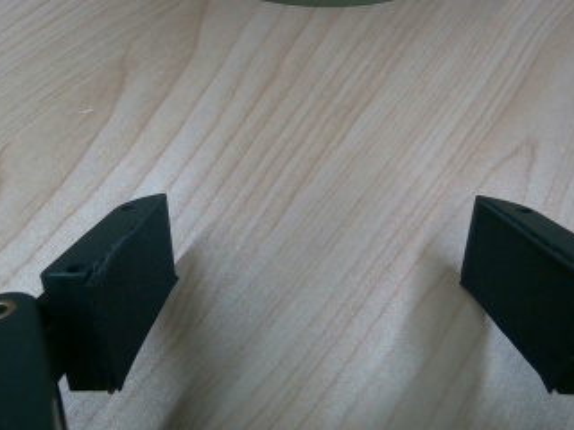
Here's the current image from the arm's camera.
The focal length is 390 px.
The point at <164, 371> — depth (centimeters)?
9.2 centimeters
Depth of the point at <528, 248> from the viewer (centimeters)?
7.1 centimeters
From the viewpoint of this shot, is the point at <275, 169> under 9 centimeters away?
no
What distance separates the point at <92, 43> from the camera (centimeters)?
14.1 centimeters
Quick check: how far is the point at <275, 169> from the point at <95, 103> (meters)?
0.066 meters
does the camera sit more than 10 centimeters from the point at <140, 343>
no
